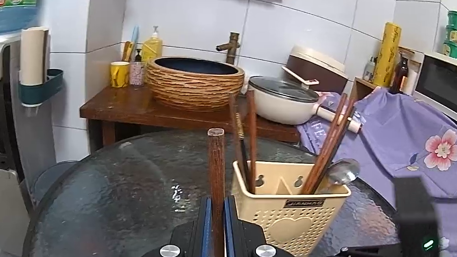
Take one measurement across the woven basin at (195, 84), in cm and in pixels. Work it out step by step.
Physical span ~ 34.1 cm
Edges: (146, 79), (239, 89)
Span in the image = sqrt((239 - 146)**2 + (89 - 79)**2) = 94 px
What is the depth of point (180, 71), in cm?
78.4
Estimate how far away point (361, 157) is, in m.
0.788
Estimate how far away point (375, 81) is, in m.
1.104
